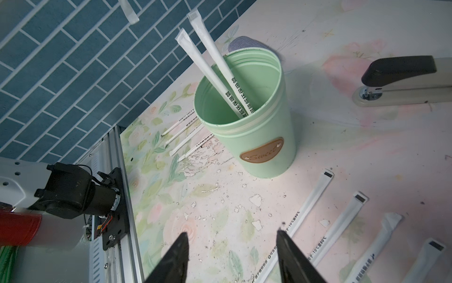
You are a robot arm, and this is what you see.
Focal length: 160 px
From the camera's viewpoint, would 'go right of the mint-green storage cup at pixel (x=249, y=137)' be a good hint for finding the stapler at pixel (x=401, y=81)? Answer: Yes
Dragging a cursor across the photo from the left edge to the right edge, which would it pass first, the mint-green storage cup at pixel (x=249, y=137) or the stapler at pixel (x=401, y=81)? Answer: The mint-green storage cup
